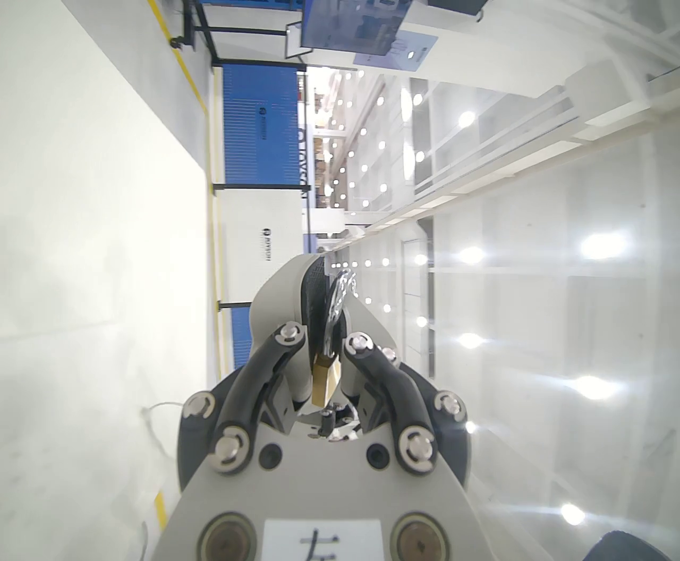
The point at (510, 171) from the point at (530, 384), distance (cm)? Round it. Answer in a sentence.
The segment joining the point at (510, 171) and the point at (530, 384) has a length of 483 centimeters.
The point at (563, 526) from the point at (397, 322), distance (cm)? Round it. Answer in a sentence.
The segment joining the point at (563, 526) and the point at (397, 322) has a length of 649 centimeters.
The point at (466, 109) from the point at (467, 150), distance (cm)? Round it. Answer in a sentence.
The segment joining the point at (466, 109) and the point at (467, 150) has a length of 100 centimeters.
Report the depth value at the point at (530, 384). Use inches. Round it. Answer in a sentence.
In camera coordinates, the point at (530, 384) has a depth of 217 inches.
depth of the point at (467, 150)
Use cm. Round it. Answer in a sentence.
Along the camera's viewing axis, the point at (467, 150) is 619 centimeters out.
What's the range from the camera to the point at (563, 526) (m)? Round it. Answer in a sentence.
The point at (563, 526) is at a depth of 4.67 meters.
